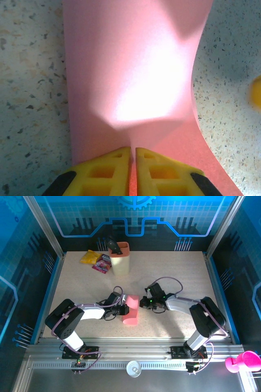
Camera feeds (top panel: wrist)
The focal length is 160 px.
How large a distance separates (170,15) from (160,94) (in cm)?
5.6

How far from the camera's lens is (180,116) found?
0.376ft

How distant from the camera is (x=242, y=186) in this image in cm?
15.3

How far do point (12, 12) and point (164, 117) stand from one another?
0.099 metres

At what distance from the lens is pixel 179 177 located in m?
0.062

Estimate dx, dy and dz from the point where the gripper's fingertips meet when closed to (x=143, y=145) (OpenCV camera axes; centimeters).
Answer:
(0.7, -0.4, 0.6)

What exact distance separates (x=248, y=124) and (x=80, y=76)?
0.173m

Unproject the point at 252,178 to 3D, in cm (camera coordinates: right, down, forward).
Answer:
(12.6, 8.4, 16.2)

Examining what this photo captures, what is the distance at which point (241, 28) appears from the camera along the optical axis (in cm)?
16.0

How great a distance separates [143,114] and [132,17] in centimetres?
5.9

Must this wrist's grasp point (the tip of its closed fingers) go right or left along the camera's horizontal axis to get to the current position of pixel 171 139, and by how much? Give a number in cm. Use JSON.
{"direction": "right", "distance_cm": 2.7}

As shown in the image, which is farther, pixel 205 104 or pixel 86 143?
pixel 205 104

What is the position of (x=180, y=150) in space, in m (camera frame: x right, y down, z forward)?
(0.035, 0.037, 0.111)

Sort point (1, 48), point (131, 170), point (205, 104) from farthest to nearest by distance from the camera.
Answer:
point (205, 104), point (131, 170), point (1, 48)

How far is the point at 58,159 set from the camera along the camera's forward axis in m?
0.077

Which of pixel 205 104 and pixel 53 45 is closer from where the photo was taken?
pixel 53 45

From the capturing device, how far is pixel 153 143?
10.2cm

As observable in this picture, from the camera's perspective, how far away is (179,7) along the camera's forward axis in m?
0.116

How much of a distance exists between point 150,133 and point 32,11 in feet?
0.297

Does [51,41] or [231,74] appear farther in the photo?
[231,74]

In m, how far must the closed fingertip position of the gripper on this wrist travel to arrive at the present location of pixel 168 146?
0.028

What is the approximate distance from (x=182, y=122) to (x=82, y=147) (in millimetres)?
72

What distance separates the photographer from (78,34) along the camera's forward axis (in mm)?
81

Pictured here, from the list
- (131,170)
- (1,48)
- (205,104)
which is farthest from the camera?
(205,104)

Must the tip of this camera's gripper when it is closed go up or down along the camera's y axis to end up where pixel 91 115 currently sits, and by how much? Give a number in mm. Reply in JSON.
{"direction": "up", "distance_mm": 25}

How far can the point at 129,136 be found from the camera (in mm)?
94

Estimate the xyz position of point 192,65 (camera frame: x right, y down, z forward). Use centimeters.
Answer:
(4.9, -2.5, 12.4)
